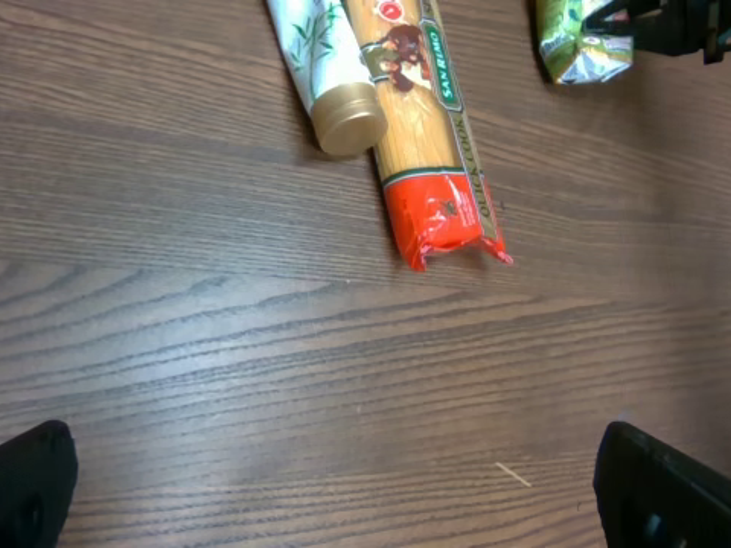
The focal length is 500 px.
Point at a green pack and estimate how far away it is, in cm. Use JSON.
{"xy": [585, 58], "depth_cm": 43.5}
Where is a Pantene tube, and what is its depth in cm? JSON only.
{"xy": [317, 40], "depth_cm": 33.2}
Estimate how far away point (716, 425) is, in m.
0.44
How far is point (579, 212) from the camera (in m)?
0.44
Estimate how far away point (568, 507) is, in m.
0.36
